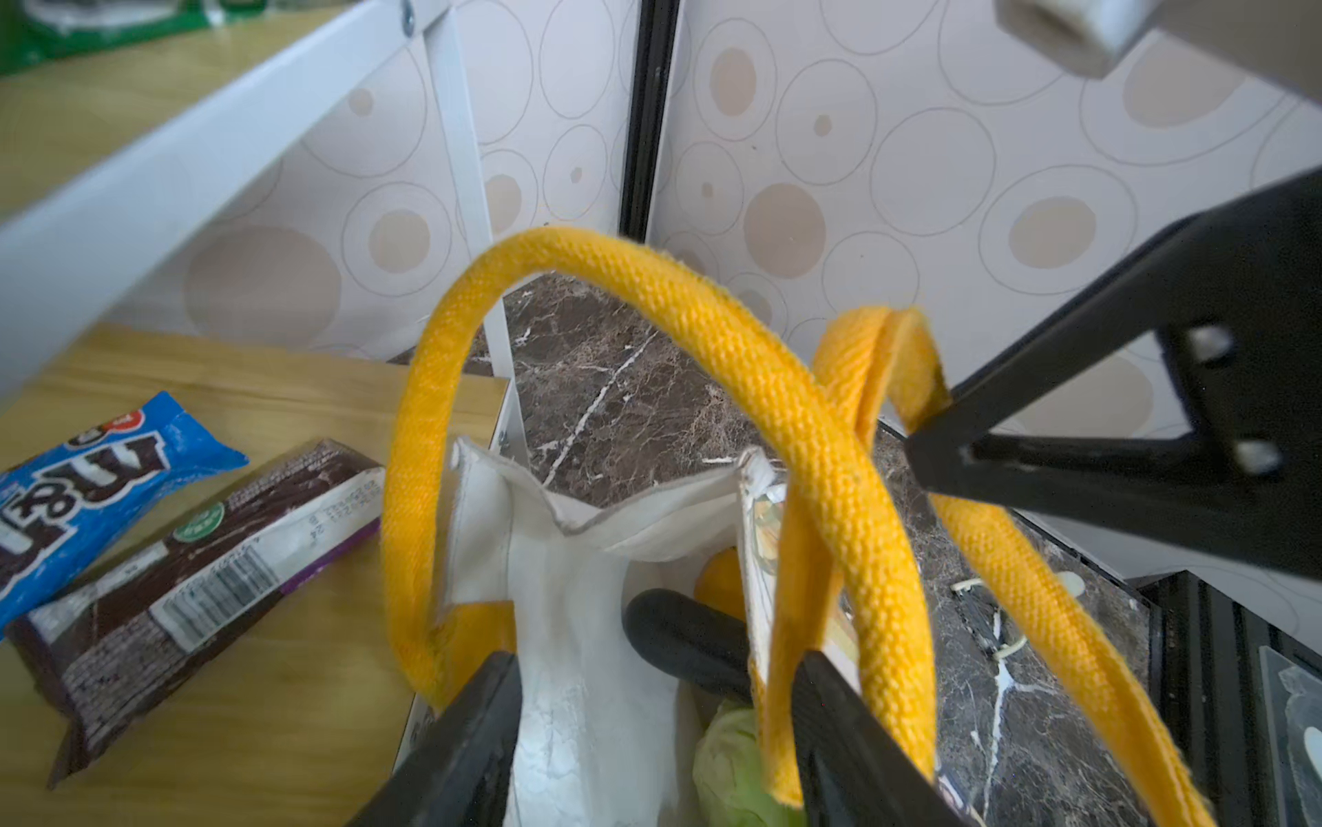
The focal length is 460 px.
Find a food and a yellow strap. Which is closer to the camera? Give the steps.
Food: at (112, 644), depth ≈ 15.2 cm
Yellow strap: at (801, 411), depth ≈ 8.8 cm
Compare the depths: 8.8 < 15.2
Closer to the camera: yellow strap
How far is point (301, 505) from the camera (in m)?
0.187
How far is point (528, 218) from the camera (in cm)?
53.8
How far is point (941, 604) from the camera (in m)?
0.403
